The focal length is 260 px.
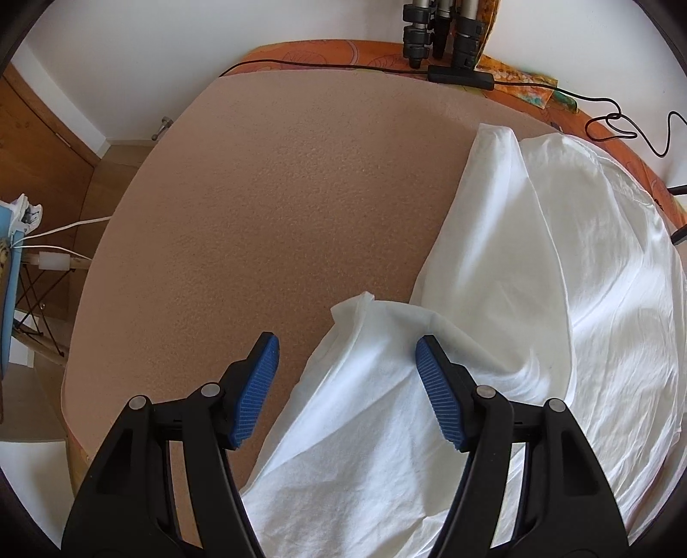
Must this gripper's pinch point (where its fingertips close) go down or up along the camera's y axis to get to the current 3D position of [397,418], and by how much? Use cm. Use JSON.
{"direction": "down", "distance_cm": 3.6}

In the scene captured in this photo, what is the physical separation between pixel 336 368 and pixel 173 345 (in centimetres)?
12.5

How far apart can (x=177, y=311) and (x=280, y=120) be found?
0.596 ft

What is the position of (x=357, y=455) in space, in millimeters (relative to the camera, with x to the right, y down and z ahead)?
(5, 94, 112)

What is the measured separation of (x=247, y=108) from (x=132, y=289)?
205 millimetres

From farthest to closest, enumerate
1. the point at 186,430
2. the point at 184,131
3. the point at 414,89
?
the point at 184,131 → the point at 414,89 → the point at 186,430

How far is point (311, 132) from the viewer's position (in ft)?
0.636

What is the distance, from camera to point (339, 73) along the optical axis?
0.220m

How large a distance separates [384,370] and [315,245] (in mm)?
85

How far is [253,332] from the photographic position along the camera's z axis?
0.150m

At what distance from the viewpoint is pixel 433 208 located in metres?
0.161

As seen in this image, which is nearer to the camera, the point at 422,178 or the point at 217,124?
the point at 422,178

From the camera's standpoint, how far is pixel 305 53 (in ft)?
0.823

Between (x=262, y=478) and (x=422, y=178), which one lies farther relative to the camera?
(x=422, y=178)

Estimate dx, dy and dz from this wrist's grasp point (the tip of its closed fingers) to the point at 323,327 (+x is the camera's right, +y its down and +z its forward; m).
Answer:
(-0.014, -0.005, 0.017)

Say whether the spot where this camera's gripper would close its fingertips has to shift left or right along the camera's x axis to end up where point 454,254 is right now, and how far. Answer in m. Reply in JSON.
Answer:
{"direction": "right", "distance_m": 0.055}

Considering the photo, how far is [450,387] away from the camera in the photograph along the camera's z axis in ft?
0.255

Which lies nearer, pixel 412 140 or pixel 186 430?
pixel 186 430

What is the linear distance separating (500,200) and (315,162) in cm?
13.0

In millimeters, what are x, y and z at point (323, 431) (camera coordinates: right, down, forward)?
(-12, 81, 117)

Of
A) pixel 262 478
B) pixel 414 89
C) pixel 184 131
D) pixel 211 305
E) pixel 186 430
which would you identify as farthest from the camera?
pixel 184 131

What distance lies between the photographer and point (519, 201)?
0.446ft

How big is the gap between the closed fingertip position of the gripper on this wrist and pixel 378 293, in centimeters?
3.5

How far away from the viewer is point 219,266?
16.7cm

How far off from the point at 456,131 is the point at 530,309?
0.147 meters

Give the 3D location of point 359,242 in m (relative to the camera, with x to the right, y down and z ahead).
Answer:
(0.007, -0.018, 0.160)

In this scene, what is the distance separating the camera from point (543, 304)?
11.4 cm
